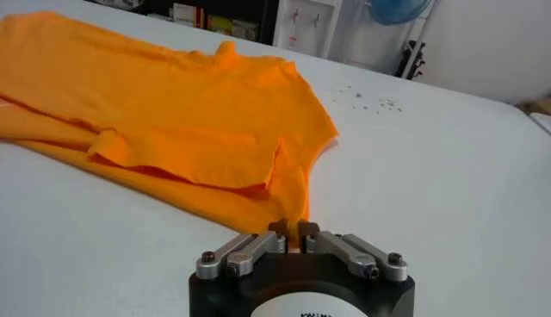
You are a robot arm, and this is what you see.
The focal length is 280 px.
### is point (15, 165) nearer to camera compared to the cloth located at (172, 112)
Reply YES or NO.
YES

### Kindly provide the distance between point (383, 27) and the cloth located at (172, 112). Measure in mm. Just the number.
1735

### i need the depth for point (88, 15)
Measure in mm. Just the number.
554

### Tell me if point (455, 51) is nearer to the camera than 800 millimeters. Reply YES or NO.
NO

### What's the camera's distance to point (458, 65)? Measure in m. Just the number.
1.763

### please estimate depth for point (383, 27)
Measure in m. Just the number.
1.705

